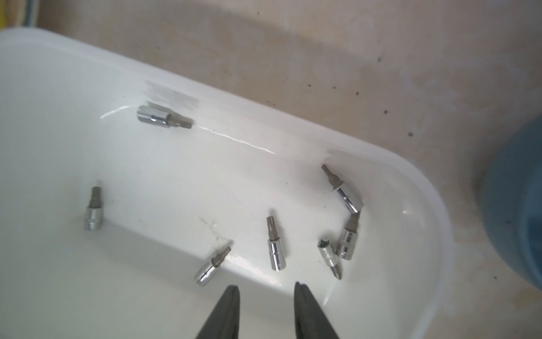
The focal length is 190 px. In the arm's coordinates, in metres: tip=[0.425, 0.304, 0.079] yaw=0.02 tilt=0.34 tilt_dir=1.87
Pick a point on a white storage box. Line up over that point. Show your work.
White storage box: at (176, 176)
Spot straight below the gripper: (275, 234)
Gap right in the picture ≈ -0.081 m
Gap up in the picture ≈ 0.043 m
Picture right, in the arm's axes = (cos(yaw), sin(yaw)) = (cos(0.02), sin(0.02)) = (1.000, 0.020)
Picture up, in the arm's axes = (-sin(yaw), cos(yaw)) = (-0.020, 1.000)
Move = gap right × picture right + gap up × picture up = -0.081 × (1.000, 0.020) + 0.043 × (-0.020, 1.000) = (-0.082, 0.041) m
New position = tip + move = (0.425, 0.304) + (-0.082, 0.041) = (0.343, 0.345) m
Distance to move = √((-0.082)² + 0.041²) = 0.092 m
Lined up to begin with (within 0.02 m)? 0.092 ≥ 0.02, so no
